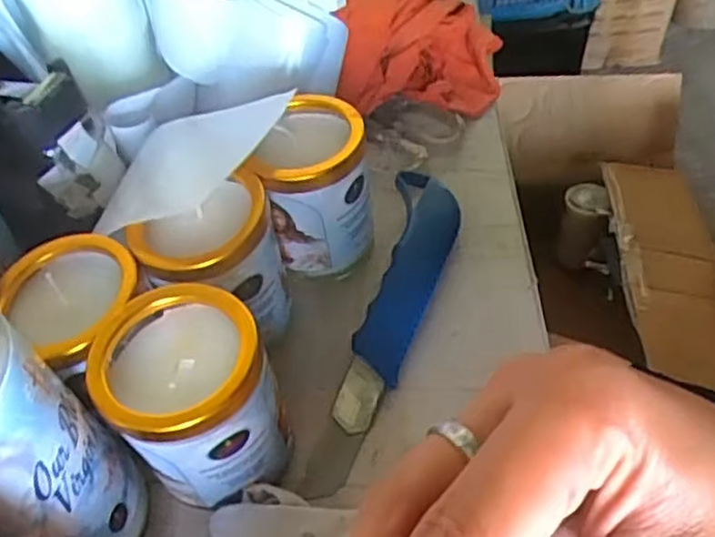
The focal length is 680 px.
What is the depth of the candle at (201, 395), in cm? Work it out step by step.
Edge pixels: (145, 292), (230, 499)
True size ≈ 8.8 cm
Size in pixels = √((230 − 145)² + (499 − 292)²) = 224 px
Depth = focal length × true size / size in pixels = 680 × 8.8 / 224 = 26.7 cm
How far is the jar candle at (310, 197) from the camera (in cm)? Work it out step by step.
Edge pixels: (300, 94), (317, 277)
True size ≈ 9.3 cm
Size in pixels = √((317 − 300)² + (277 − 94)²) = 184 px
Depth = focal length × true size / size in pixels = 680 × 9.3 / 184 = 34.4 cm
